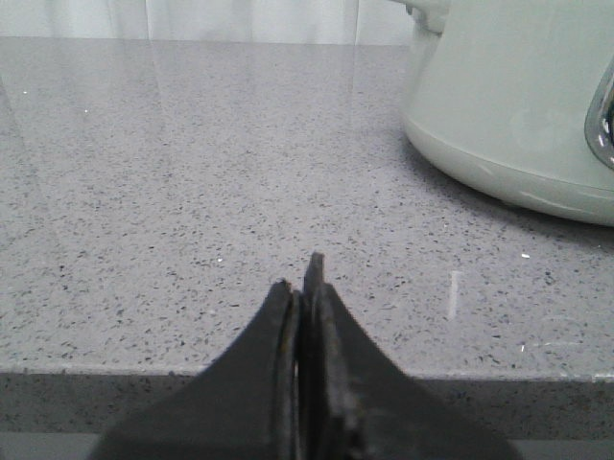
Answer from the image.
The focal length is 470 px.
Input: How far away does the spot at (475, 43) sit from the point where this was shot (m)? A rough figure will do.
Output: Approx. 0.25 meters.
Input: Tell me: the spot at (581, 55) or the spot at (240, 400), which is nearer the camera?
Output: The spot at (240, 400).
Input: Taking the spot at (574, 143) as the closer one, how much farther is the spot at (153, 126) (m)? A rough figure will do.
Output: Approx. 0.17 meters.
